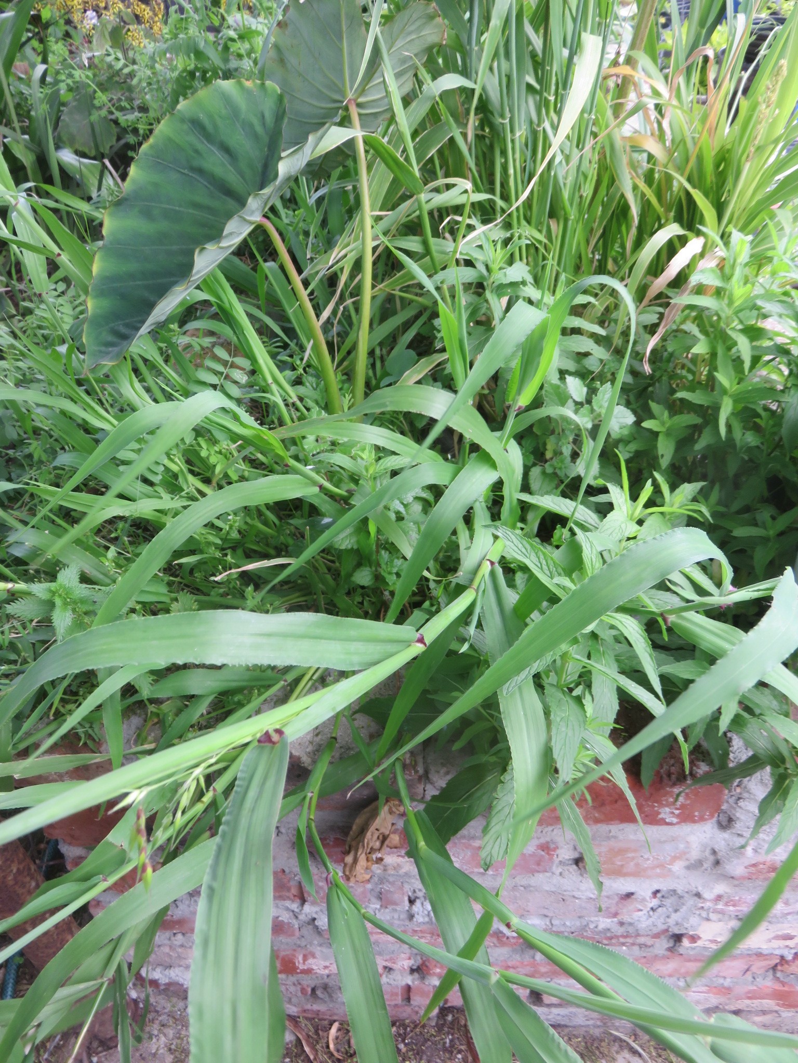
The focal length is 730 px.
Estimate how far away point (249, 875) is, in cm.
48.3
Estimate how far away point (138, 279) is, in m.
0.716
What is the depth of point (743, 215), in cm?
93.7
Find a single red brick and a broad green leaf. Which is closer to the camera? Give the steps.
Single red brick: pixel (647, 802), depth ≈ 90.1 cm
Broad green leaf: pixel (582, 611), depth ≈ 53.4 cm
Comparison: 53.4 < 90.1
Closer to the camera: broad green leaf
